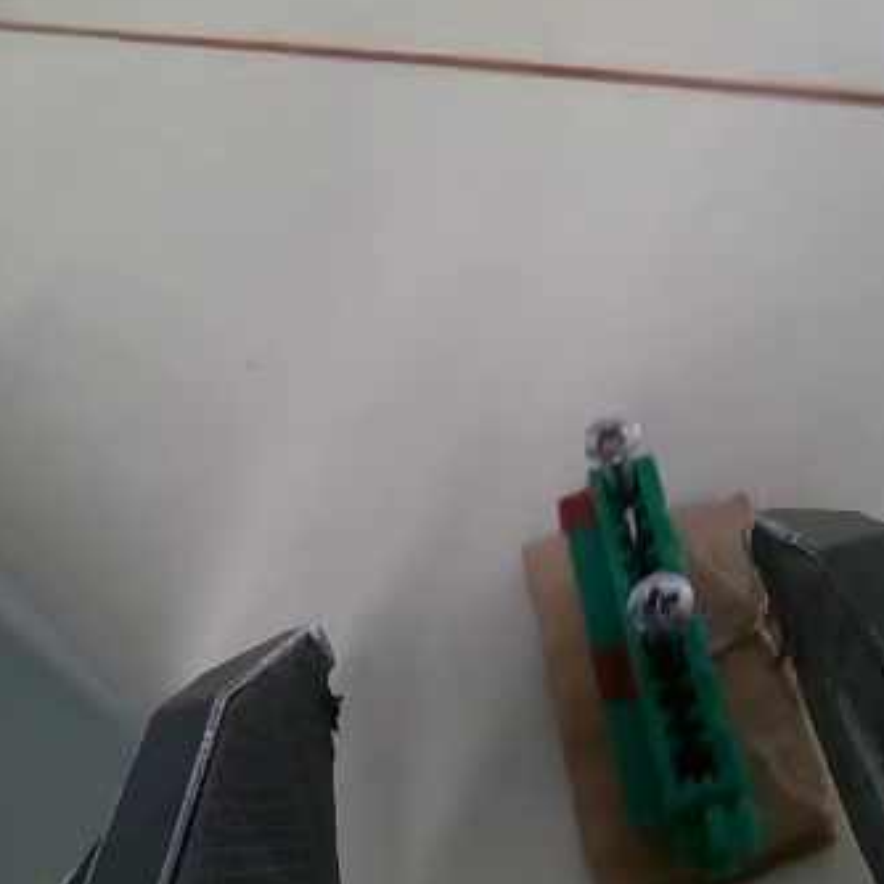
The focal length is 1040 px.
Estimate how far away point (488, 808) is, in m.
0.11
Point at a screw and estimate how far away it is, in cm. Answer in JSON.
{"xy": [660, 599], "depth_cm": 10.4}
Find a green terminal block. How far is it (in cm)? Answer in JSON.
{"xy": [660, 689], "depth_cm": 10.1}
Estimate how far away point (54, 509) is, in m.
0.16
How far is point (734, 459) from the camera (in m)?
0.13
